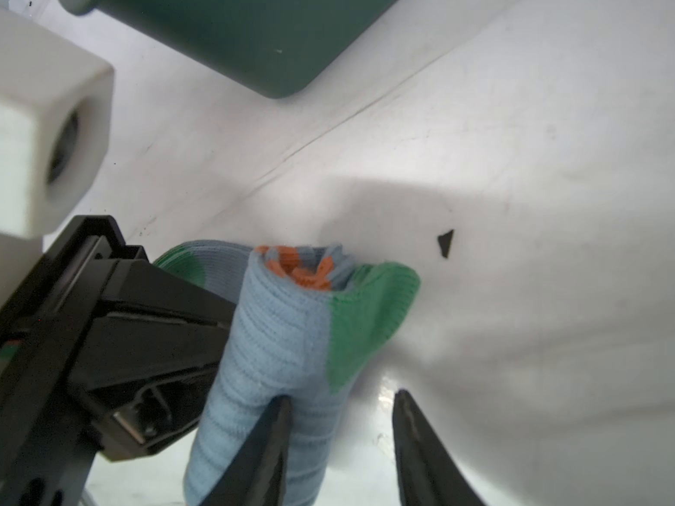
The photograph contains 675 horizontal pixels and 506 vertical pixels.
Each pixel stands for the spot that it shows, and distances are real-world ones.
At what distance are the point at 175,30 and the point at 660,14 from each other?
143 millimetres

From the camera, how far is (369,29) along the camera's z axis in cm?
12.2

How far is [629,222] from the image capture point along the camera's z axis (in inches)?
3.28

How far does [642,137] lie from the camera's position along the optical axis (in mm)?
81

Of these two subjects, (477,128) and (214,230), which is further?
(214,230)

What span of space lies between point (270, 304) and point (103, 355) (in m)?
0.052

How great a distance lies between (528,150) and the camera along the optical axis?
0.095m

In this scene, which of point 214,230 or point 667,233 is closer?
point 667,233

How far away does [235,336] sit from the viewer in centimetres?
9.1

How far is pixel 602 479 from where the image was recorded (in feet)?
0.291

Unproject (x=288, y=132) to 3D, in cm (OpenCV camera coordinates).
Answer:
(-2.5, -5.8, 14.6)

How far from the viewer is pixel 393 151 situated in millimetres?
118

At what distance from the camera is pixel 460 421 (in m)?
0.109

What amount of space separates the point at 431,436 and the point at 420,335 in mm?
45

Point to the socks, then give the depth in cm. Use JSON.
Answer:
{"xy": [276, 337], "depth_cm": 8.5}

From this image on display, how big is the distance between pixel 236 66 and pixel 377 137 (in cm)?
6.2

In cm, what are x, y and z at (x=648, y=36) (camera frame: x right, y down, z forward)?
(8.9, -5.8, 8.0)

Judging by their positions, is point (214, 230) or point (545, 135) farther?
point (214, 230)
